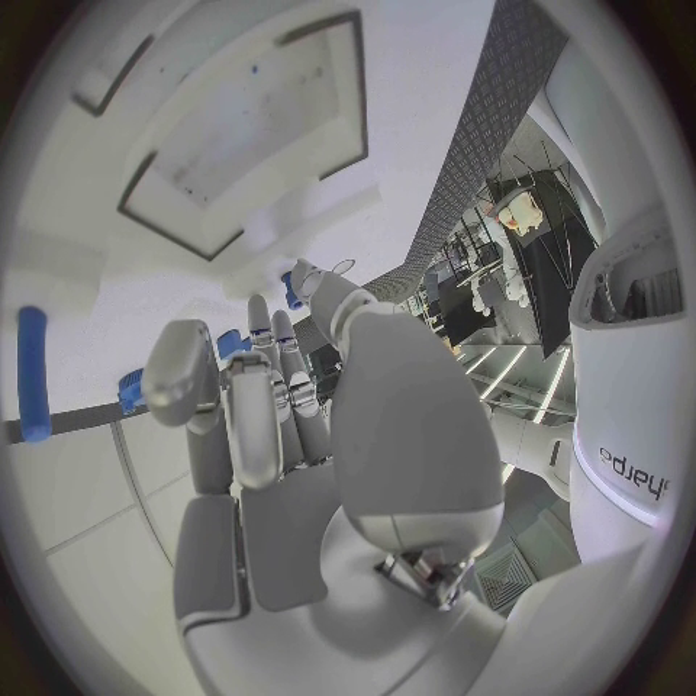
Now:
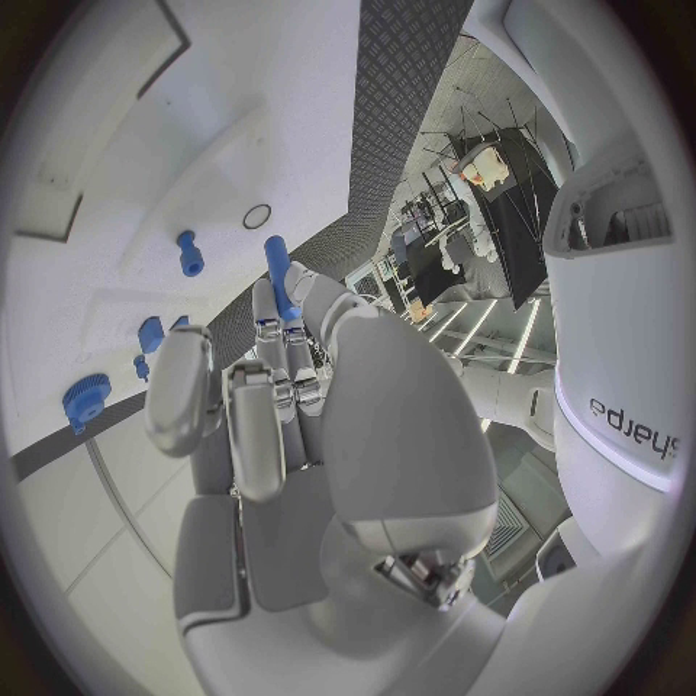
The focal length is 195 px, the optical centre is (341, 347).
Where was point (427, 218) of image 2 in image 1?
[460, 258]
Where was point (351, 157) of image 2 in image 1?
[413, 221]
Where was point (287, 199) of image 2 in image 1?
[360, 252]
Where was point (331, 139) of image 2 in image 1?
[403, 210]
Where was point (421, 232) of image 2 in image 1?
[454, 272]
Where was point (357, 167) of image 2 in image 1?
[415, 228]
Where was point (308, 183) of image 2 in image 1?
[378, 241]
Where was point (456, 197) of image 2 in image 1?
[490, 240]
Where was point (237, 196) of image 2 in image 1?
[327, 247]
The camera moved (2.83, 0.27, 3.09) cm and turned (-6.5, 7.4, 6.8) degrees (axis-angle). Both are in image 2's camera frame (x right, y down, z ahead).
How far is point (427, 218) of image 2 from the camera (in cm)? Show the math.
Match in image 1: (460, 258)
Lens distortion: too large to triangulate
Depth by eye: about 208.9 cm
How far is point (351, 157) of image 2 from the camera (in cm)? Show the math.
Match in image 1: (413, 221)
Lens distortion: too large to triangulate
Depth by eye: about 13.6 cm
